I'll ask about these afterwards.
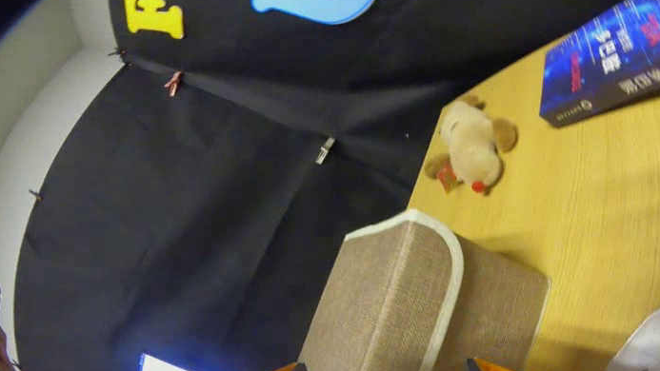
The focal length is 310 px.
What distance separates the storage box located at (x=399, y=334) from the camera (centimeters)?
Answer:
approximately 18.9 centimeters
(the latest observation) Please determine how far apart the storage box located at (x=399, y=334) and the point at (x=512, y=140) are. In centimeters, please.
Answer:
approximately 37.6 centimeters
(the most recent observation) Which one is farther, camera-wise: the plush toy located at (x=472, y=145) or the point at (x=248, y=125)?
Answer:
the point at (x=248, y=125)
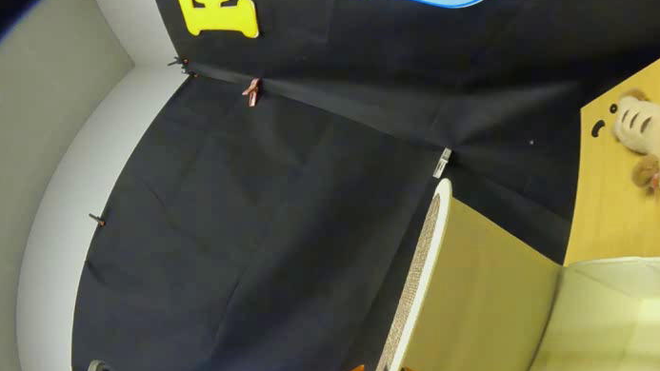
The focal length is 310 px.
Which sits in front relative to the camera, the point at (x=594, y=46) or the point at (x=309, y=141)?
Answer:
the point at (x=594, y=46)
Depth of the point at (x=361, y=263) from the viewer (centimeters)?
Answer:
approximately 85.0 centimeters
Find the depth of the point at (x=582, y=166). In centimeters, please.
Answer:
approximately 49.9 centimeters
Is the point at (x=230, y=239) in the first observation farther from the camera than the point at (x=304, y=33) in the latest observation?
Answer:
yes
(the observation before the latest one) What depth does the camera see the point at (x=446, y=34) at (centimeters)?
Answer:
approximately 60.3 centimeters
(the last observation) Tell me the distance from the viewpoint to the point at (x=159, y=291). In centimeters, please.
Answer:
approximately 87.0 centimeters
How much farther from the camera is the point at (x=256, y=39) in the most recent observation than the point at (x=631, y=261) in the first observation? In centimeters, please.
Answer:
78.2 centimeters
